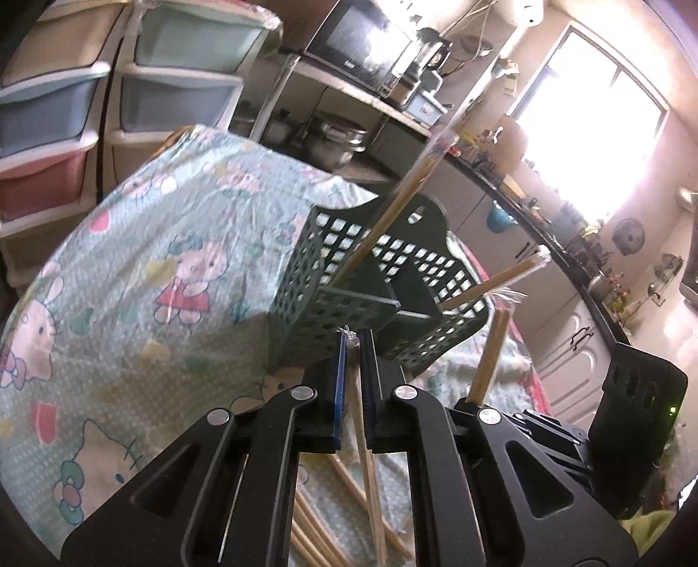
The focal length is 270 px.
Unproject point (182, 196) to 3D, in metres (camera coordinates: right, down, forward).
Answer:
(-0.218, -0.108, 0.293)

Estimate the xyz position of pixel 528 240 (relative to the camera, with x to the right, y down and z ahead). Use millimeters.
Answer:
(1008, -215, 1246)

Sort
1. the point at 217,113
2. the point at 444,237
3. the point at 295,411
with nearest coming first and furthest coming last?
the point at 295,411 → the point at 444,237 → the point at 217,113

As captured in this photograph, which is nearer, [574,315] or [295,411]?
[295,411]

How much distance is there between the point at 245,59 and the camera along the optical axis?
456 mm

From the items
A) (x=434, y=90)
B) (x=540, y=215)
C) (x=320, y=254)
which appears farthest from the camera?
(x=540, y=215)

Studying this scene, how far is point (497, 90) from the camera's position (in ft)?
4.699

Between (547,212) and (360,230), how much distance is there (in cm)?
198.9

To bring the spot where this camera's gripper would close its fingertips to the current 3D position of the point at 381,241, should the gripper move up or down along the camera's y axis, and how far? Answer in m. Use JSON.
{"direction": "up", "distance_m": 0.066}

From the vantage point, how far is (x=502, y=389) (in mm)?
348

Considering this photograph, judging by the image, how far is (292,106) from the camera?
970 mm

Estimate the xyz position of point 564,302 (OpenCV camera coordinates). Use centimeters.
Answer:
(126.5, 13.7, 119.7)

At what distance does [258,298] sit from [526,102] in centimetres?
236.0

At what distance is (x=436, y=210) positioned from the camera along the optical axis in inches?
8.65

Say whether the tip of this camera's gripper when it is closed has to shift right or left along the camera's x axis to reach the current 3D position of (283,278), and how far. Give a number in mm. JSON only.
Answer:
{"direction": "left", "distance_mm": 55}

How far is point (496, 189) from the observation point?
4.303ft

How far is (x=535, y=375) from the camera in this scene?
0.430 metres

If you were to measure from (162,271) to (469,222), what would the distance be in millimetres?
1528

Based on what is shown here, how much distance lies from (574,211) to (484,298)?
6.534 ft

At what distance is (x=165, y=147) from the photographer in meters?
0.339

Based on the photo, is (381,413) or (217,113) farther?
(217,113)

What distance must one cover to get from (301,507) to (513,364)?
406 millimetres

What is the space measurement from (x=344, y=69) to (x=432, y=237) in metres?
0.705

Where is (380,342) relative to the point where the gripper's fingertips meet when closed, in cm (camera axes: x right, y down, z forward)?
(2.8, 2.0, 9.6)

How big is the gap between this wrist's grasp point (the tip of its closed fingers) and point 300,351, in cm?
8.3

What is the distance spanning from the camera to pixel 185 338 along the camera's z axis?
7.30 inches

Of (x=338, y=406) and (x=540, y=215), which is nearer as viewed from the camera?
(x=338, y=406)
